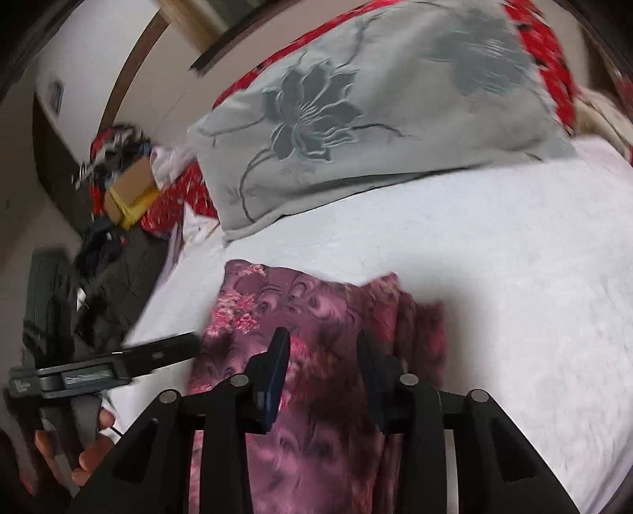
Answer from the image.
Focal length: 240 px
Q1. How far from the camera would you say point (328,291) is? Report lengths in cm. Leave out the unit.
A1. 18.8

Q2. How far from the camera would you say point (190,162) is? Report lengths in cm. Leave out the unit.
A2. 59.4

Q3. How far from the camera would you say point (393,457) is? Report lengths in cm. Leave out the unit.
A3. 10.0

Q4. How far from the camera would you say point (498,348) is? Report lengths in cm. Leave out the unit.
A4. 12.5

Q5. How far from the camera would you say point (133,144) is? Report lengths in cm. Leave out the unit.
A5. 68.4

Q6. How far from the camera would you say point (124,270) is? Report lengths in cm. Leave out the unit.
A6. 52.5

